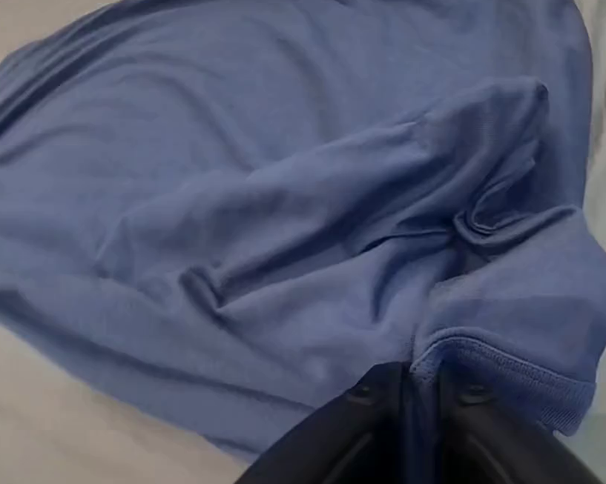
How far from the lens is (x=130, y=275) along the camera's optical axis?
0.641 feet

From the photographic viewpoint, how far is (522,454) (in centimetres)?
6.2

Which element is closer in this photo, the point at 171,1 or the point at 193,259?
the point at 193,259

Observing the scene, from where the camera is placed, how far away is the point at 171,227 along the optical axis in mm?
191

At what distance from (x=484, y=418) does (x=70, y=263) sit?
0.715ft

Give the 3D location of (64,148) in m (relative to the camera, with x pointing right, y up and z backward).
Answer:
(-0.174, 0.059, -0.274)

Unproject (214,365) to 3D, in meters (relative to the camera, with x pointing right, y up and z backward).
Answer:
(-0.036, -0.048, -0.161)

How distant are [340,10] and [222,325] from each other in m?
0.202

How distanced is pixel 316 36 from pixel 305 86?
1.71 inches

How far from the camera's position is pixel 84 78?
31.4 centimetres

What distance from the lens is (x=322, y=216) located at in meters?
0.166

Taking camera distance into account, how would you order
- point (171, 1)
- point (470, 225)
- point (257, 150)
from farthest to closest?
point (171, 1), point (257, 150), point (470, 225)

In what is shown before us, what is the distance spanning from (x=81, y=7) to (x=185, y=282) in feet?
1.663

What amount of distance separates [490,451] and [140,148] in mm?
239

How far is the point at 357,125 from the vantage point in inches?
7.65

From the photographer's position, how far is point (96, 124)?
10.73 inches

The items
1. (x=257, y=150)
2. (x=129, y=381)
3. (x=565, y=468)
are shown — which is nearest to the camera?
(x=565, y=468)

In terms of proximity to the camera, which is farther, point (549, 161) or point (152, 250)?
point (152, 250)

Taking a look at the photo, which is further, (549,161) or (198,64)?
(198,64)

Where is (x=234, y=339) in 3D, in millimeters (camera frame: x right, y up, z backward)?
(-27, -37, -161)

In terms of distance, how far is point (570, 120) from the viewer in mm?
159

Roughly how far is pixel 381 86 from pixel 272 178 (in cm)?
7.8

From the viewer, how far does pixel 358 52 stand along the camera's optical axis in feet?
0.720
